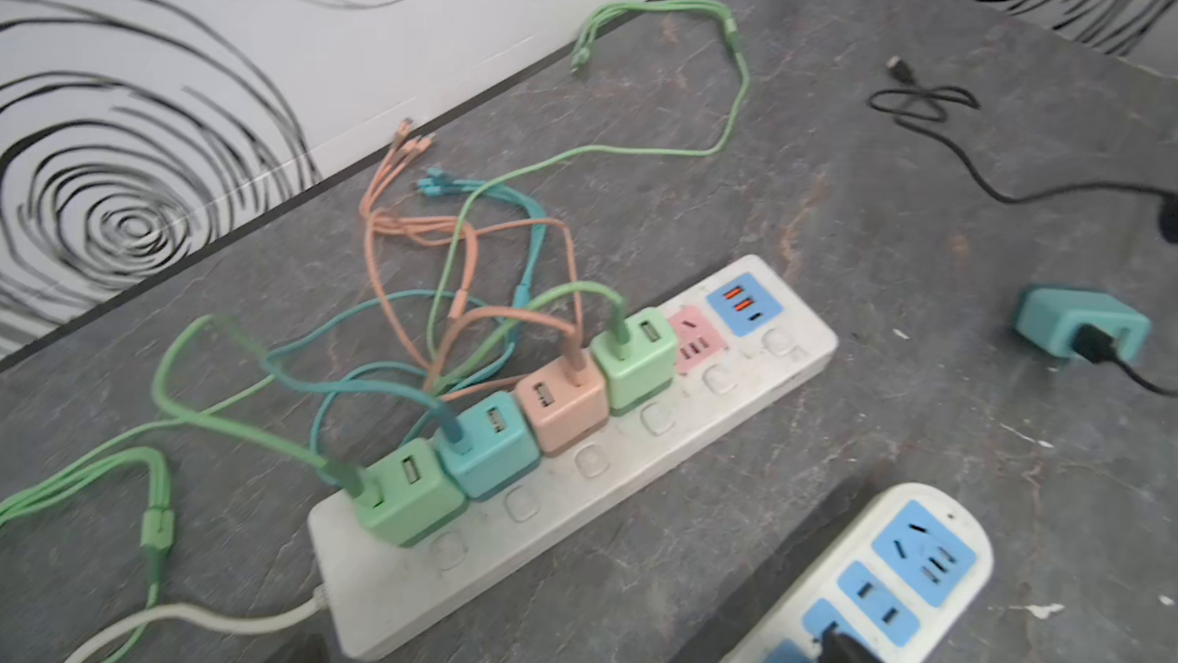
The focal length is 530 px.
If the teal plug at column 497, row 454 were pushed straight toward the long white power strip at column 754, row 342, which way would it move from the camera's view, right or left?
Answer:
right
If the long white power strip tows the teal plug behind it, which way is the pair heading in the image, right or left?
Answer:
right
